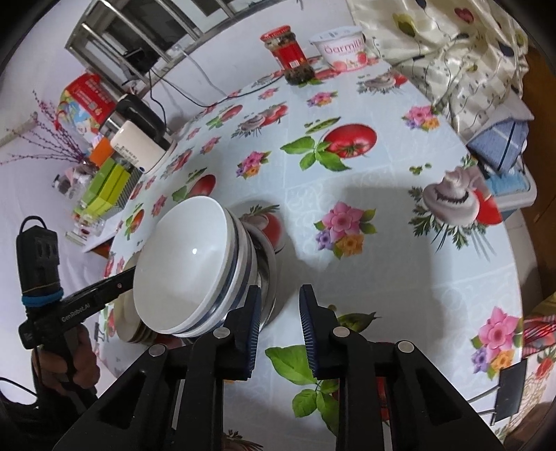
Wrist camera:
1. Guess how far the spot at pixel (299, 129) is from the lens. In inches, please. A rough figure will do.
11 inches
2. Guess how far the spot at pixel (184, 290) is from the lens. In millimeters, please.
158 millimeters
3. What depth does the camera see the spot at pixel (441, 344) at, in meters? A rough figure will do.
0.11 meters
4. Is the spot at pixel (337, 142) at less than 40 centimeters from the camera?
yes
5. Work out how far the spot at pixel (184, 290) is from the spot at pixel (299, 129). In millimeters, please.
262 millimeters
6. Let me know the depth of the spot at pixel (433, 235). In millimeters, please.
142 millimeters
